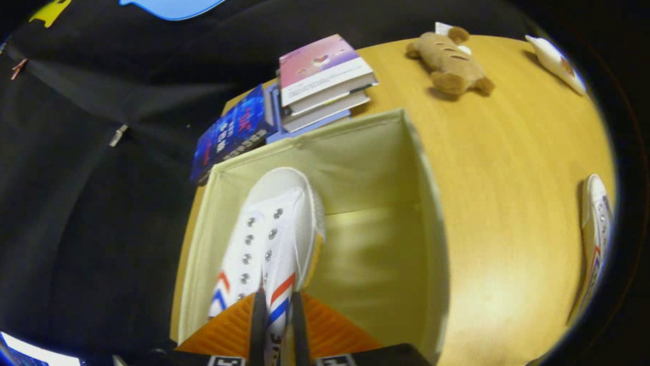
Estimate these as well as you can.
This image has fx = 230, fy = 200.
Out of the storage box at (360, 146) and the point at (471, 128), closest to the camera is the storage box at (360, 146).
The z-distance from the camera to the dark blue book at (232, 132) is 0.45 m.
The dark blue book at (232, 132) lies at a distance from the point at (268, 93) of about 0.12 m.
Behind the point at (475, 207), at a greater camera distance, sits the point at (268, 93), by 0.21 m.
